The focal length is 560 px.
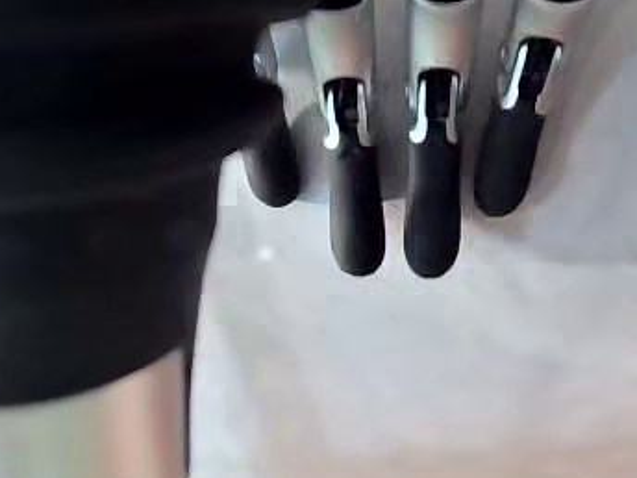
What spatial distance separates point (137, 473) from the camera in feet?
0.222

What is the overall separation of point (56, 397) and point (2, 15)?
0.036m

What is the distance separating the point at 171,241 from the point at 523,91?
0.091 meters

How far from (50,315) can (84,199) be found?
12mm

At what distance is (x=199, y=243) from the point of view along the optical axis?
0.210ft

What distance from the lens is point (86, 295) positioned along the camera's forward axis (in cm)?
5.7

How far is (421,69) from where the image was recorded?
0.128 meters

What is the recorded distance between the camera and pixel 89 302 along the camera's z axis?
0.187 ft

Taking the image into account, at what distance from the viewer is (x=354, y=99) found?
0.428ft

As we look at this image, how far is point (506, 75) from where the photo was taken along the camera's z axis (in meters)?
0.122

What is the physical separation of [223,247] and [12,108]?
124 millimetres

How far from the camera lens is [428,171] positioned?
5.32 inches

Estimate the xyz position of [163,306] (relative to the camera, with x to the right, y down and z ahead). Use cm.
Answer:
(-1.6, 0.7, 6.2)

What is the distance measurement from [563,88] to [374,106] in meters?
0.045

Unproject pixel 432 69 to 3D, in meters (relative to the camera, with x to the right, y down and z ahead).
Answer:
(0.026, -0.039, 0.127)

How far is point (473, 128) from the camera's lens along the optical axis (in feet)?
0.461

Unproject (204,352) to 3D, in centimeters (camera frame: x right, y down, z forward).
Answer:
(-3.7, 3.6, 18.7)

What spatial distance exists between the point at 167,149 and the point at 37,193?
1.1 centimetres
